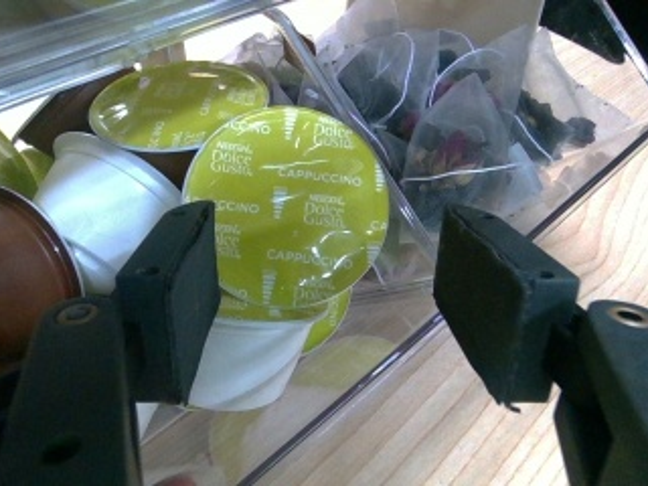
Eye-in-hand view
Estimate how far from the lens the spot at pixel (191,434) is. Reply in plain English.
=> The spot at pixel (191,434) sits about 16.2 centimeters away.
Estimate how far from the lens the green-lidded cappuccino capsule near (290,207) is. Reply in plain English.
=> The green-lidded cappuccino capsule near (290,207) sits about 11.3 centimeters away.
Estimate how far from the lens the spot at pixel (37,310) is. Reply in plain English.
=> The spot at pixel (37,310) sits about 10.7 centimeters away.
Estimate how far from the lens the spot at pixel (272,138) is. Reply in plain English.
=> The spot at pixel (272,138) sits about 11.6 centimeters away.
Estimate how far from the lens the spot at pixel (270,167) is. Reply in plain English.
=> The spot at pixel (270,167) sits about 11.5 centimeters away.
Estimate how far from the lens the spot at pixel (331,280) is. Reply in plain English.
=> The spot at pixel (331,280) sits about 11.2 centimeters away.
